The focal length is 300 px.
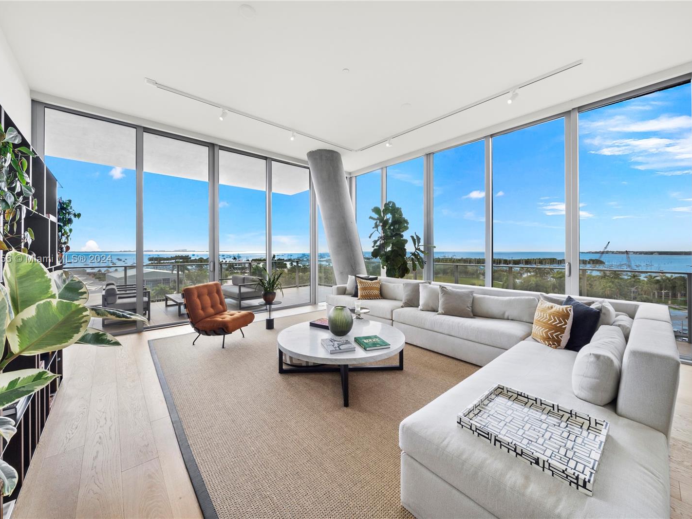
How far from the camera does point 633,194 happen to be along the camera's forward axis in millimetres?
3653

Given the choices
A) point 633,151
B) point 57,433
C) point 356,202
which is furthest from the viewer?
point 356,202

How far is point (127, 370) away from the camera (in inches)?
118

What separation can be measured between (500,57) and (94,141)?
514 cm

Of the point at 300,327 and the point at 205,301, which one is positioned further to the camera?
the point at 205,301

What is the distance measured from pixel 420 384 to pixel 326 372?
903 mm

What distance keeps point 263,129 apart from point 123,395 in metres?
3.82

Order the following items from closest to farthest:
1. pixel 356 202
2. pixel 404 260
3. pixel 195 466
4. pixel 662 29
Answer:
1. pixel 195 466
2. pixel 662 29
3. pixel 404 260
4. pixel 356 202

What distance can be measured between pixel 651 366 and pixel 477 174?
4055 millimetres

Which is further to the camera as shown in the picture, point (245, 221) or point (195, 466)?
point (245, 221)

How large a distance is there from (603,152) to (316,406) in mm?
4528

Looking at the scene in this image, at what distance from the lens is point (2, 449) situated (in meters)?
1.37

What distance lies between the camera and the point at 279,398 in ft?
8.03

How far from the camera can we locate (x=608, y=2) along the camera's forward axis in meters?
2.32

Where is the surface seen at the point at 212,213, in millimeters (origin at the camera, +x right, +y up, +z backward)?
(-2244, 773, -5038)

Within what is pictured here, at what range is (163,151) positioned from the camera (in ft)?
15.4

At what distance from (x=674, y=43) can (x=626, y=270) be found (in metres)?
2.37

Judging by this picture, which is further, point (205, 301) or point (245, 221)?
point (245, 221)

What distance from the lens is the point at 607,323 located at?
8.38ft

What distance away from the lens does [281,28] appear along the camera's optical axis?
8.47ft

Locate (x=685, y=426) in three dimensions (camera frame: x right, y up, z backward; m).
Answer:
(2.36, -1.16, -2.09)

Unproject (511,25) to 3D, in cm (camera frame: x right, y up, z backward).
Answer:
(140, 198, -255)

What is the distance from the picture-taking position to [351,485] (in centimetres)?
157
